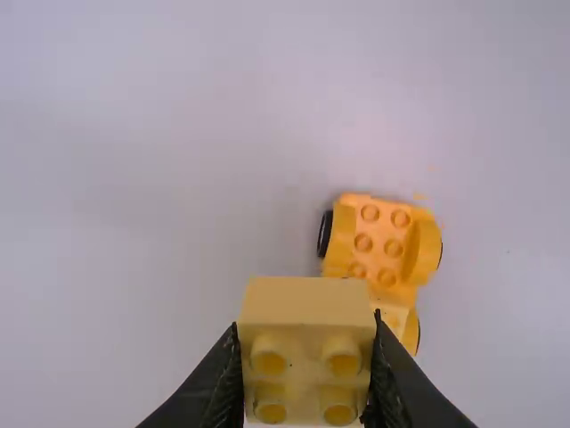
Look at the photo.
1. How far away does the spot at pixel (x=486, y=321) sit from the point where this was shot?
8.2 inches
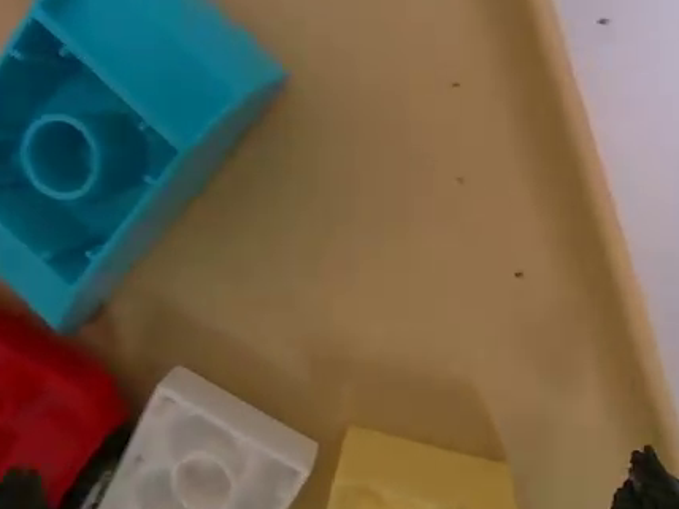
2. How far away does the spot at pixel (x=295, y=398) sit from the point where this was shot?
4.9 inches
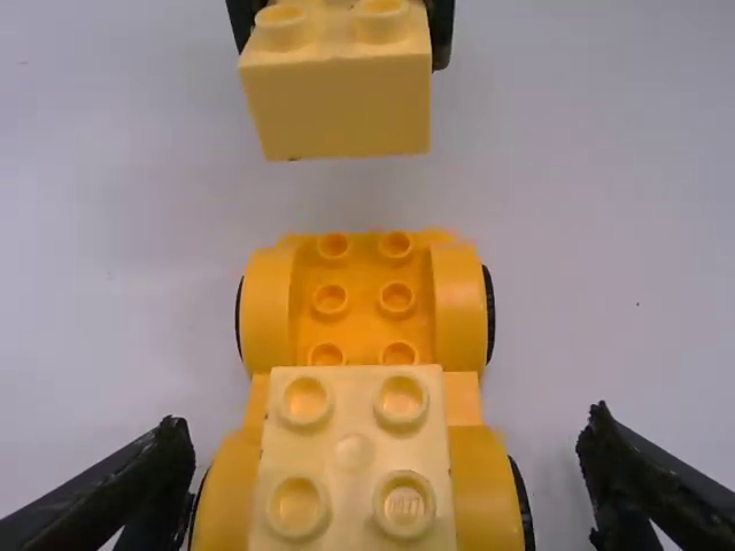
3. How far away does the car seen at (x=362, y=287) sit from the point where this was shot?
4.4 inches
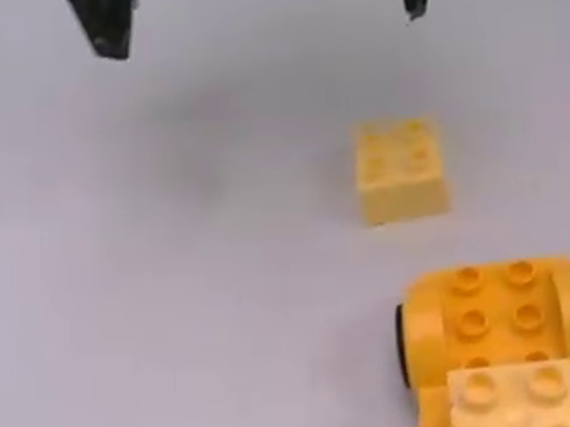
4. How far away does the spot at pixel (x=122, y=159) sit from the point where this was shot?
13.0 inches
